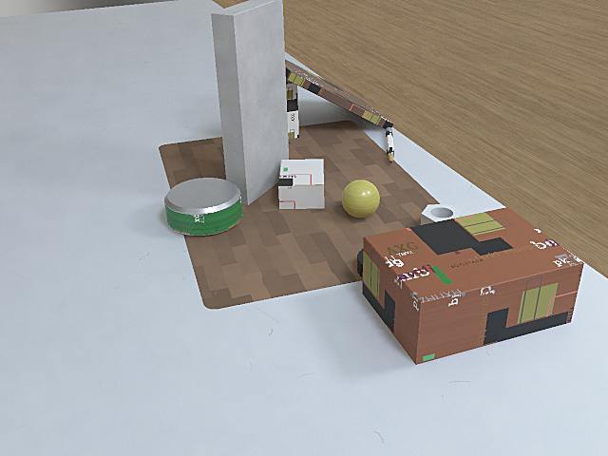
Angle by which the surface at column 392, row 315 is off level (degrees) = 90
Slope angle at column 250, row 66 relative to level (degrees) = 90
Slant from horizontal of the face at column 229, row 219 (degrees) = 90
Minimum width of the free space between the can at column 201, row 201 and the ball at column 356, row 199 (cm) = 11.3
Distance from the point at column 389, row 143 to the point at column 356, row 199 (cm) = 21.4
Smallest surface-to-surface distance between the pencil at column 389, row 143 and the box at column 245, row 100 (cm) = 13.3
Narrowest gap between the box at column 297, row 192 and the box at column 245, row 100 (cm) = 0.4
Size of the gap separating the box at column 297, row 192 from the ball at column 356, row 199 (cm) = 2.3
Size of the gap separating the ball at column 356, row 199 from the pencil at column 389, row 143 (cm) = 11.9
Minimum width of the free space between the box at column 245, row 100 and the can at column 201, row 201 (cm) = 0.7
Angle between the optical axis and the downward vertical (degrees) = 60
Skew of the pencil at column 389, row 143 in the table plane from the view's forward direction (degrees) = 6
